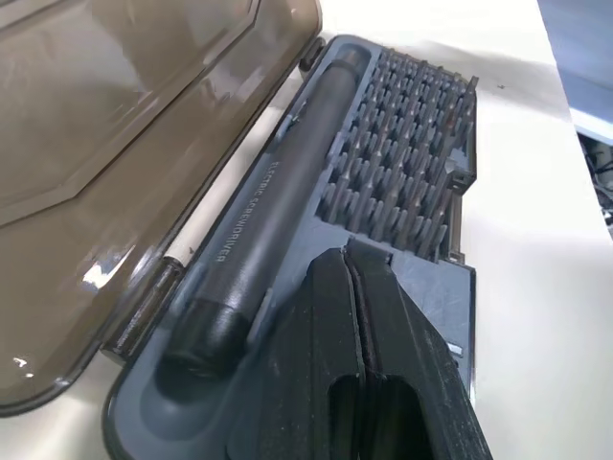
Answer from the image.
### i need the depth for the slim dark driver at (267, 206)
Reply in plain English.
The slim dark driver at (267, 206) sits 0.108m from the camera.

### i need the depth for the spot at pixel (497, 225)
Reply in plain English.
The spot at pixel (497, 225) sits 0.140m from the camera.

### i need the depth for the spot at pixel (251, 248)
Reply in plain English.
The spot at pixel (251, 248) sits 0.098m from the camera.

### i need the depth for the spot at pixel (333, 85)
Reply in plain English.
The spot at pixel (333, 85) sits 0.147m from the camera.

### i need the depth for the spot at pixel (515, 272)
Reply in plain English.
The spot at pixel (515, 272) sits 0.129m from the camera.

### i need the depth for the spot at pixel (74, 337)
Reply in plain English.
The spot at pixel (74, 337) sits 0.086m from the camera.

